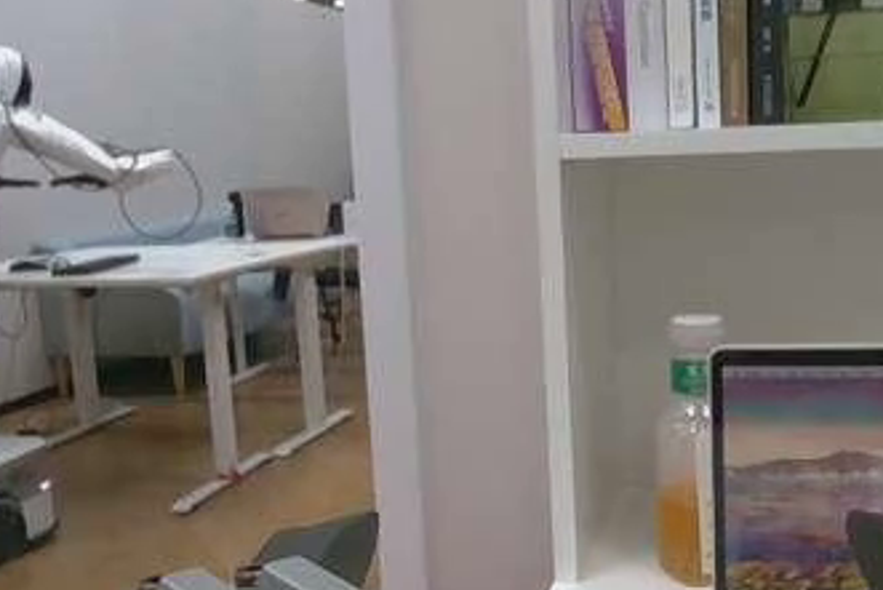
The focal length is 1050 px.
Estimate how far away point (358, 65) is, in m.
1.033
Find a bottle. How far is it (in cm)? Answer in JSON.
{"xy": [678, 559], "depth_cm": 80.4}
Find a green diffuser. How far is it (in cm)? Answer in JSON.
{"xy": [844, 49], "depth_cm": 82.3}
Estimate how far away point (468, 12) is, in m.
1.015
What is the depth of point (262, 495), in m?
3.265
